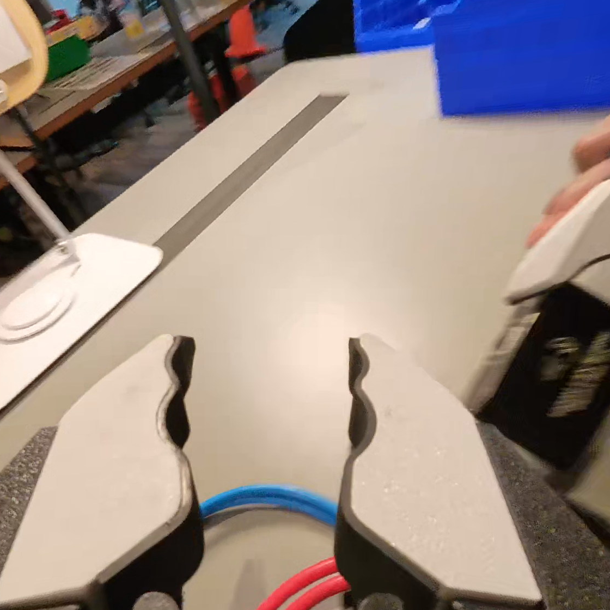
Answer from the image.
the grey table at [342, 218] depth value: 40.7 centimeters.
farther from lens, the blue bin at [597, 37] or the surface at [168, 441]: The blue bin at [597, 37].
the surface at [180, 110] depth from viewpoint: 386.3 centimeters.
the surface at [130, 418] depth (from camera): 8.7 centimeters.
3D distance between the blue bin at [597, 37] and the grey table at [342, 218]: 23.3 centimeters.
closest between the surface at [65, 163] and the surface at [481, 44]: The surface at [481, 44].
